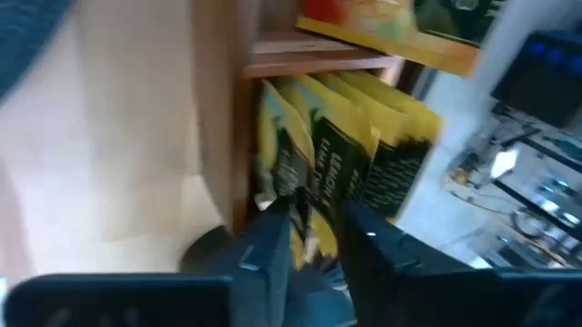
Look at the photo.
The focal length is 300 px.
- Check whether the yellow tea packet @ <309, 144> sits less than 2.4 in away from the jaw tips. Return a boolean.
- true
